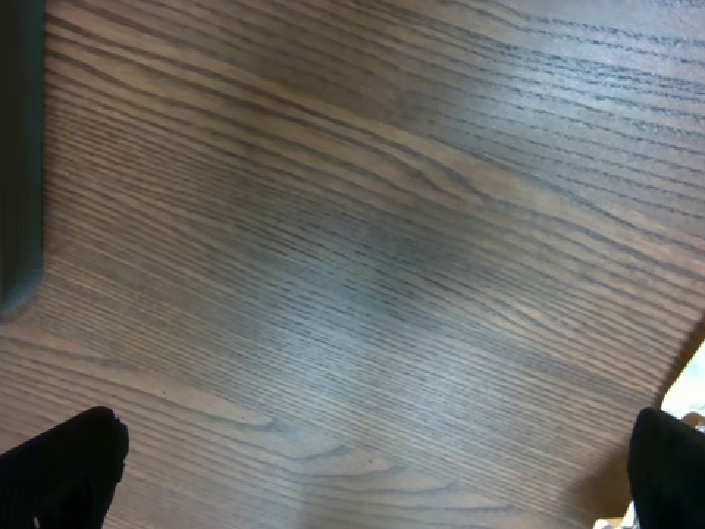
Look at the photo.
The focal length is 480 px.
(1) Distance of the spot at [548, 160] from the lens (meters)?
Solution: 0.178
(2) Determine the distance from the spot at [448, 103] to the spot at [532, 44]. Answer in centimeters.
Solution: 3.5
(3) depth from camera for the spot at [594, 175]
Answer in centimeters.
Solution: 17.7
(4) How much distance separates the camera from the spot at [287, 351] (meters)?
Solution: 0.228
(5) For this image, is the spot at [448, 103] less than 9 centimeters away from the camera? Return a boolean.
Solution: false
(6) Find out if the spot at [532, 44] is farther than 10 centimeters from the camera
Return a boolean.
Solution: true
